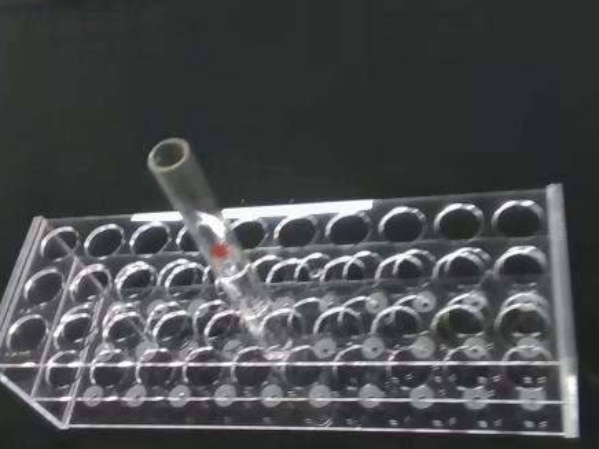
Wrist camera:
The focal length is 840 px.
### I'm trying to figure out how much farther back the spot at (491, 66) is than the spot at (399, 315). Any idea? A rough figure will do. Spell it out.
Thirteen centimetres.

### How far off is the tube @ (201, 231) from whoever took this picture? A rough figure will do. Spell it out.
Thirty-three centimetres.

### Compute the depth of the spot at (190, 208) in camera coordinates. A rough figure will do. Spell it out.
Thirty-one centimetres.

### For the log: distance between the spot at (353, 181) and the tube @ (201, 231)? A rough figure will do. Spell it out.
Sixteen centimetres.

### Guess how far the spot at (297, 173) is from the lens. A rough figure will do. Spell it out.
Forty-eight centimetres.

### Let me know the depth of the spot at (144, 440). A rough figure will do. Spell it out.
Forty-one centimetres.

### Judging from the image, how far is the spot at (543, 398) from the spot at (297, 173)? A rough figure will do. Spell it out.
Nineteen centimetres.

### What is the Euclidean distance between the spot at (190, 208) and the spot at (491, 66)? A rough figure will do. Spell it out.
Twenty-five centimetres.

